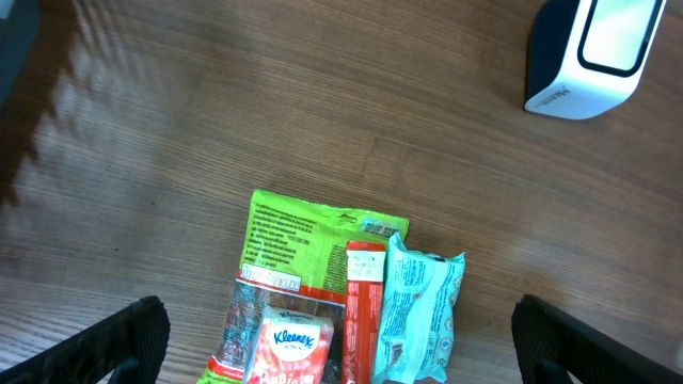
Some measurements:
**If the photo were rotated 90 degrees clockwise, which would be further left: the green packet at (300, 230) or the pale teal plastic packet at (416, 340)?**
The pale teal plastic packet

**For a vector drawn from the pale teal plastic packet at (416, 340) to the green packet at (300, 230) in image coordinates, does its horizontal component point right or left?**
Left

**If a zoomed-in crop is centered on the pale teal plastic packet at (416, 340) and I want it on the green packet at (300, 230) instead, which way do I slide the crop, left or right?**
Left

**Suppose the gripper picks items starting from the bottom of the frame and working up. Which of the pale teal plastic packet at (416, 340) or the green packet at (300, 230) does it pick first?**
The pale teal plastic packet

